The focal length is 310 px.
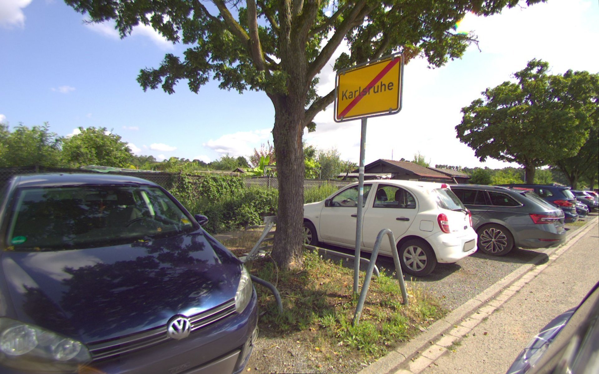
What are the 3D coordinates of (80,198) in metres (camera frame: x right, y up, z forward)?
(-2.83, -0.20, 4.06)

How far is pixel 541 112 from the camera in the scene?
12.7m

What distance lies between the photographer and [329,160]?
20517mm

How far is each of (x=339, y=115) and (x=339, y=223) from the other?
8.39ft

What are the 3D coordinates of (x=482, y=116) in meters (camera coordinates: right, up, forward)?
(8.36, 2.90, 13.86)

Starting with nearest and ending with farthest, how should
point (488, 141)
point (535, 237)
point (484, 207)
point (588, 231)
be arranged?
point (535, 237), point (484, 207), point (588, 231), point (488, 141)

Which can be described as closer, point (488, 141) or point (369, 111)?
point (369, 111)

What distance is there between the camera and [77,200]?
4008 mm

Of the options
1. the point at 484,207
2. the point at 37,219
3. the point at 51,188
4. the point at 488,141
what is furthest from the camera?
the point at 488,141

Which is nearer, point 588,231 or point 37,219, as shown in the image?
point 37,219

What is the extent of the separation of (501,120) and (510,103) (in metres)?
1.75

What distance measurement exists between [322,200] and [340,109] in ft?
9.10

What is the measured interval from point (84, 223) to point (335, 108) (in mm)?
3585

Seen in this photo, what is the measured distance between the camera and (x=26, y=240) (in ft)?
9.83

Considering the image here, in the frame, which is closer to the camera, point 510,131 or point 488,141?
point 510,131

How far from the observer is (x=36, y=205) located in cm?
313

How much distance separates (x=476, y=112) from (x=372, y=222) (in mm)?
12800

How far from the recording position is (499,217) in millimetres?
6575

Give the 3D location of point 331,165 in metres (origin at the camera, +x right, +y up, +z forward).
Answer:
(2.35, 1.12, 20.47)

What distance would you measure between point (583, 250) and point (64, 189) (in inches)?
401

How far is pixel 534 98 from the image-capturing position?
13.8m

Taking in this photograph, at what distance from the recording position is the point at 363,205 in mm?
5822

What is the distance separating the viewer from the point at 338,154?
21191mm
